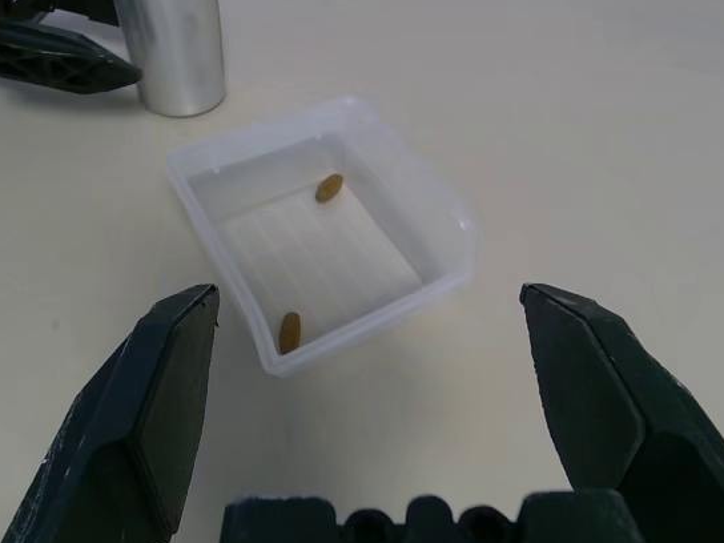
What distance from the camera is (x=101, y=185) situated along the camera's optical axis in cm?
27.6

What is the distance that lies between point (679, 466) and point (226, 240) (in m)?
0.219

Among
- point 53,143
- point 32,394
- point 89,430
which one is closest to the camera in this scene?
point 89,430

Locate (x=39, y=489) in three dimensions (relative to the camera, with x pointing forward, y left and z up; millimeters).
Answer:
(65, 42, -28)

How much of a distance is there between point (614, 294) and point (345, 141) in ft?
0.524

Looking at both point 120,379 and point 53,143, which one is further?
point 53,143

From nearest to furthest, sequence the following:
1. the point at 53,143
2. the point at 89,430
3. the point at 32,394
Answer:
the point at 89,430 < the point at 32,394 < the point at 53,143

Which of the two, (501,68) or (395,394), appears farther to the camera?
(501,68)

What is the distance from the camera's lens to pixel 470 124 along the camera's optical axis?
1.101ft

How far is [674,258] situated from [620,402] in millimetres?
235

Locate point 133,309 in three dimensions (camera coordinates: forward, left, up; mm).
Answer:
(234, 104, -17)

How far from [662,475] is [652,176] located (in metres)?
0.289

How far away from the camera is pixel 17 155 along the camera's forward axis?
28.6 centimetres

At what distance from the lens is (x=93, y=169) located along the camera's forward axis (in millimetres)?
283

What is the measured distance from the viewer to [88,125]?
0.303 m

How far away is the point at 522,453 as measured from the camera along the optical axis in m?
0.214

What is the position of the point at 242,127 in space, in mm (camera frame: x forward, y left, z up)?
(316, 73, 88)

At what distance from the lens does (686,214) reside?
0.304 metres

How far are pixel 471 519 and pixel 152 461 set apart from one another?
48mm

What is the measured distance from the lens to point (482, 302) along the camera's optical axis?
9.96 inches

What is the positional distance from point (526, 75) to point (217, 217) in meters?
0.247

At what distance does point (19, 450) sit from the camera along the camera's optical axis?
7.54 inches

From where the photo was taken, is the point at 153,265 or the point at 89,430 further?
the point at 153,265
